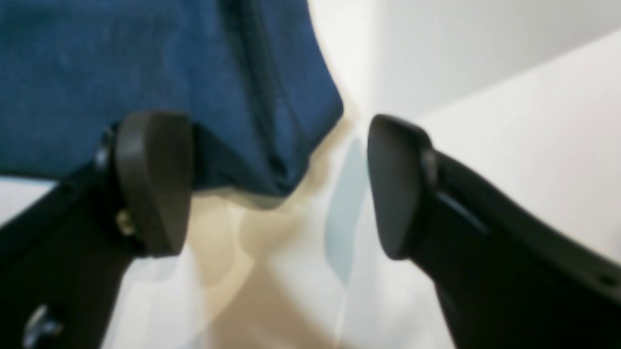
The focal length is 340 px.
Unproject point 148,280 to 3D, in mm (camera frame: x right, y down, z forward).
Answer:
(-52, 34, 106)

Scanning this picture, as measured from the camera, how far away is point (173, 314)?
10.7cm

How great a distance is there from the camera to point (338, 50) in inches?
4.78

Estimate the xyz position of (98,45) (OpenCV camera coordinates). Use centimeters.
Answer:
(-7.3, -4.5, 11.0)

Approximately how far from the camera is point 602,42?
0.453ft

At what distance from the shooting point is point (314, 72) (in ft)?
0.390

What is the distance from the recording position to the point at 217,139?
0.110 meters

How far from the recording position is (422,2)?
0.419 feet

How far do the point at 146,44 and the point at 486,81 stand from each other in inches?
4.81

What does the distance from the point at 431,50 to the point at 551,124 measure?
0.168 ft

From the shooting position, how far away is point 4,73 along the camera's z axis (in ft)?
0.343

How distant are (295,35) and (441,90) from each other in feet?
0.183

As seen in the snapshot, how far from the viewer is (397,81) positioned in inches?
4.88

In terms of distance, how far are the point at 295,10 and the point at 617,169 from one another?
0.131m

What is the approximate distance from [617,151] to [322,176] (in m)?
0.110

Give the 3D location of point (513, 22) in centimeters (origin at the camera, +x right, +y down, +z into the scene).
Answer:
(7.5, -5.7, 13.3)

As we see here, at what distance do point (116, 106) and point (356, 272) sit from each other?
0.098 metres

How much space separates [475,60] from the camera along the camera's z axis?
12.9cm
